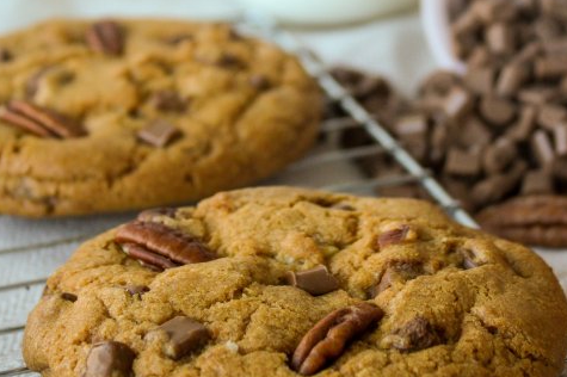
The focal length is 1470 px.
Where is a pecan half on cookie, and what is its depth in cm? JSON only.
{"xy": [333, 337], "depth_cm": 28.2}
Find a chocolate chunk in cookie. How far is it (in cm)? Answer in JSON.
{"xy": [179, 337], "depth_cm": 28.4}
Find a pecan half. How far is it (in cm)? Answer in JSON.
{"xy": [161, 245], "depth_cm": 31.5}
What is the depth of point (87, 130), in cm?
38.2
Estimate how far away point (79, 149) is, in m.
0.367
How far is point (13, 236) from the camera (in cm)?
37.5
